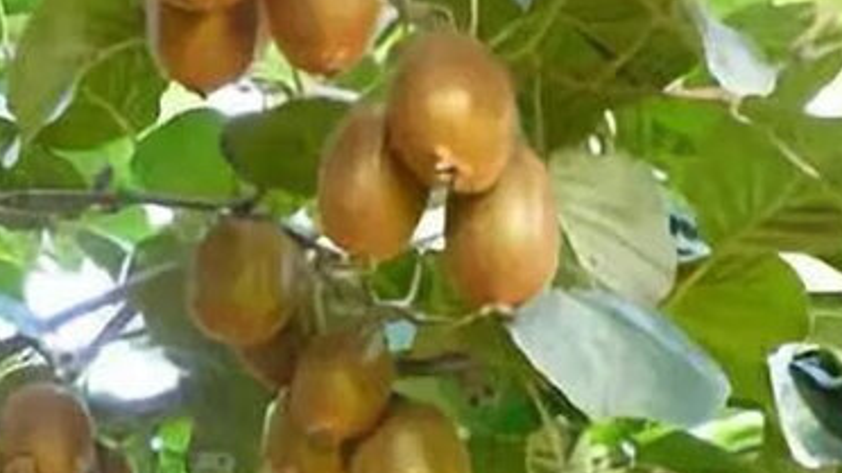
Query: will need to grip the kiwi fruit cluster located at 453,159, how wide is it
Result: 8.1 centimetres
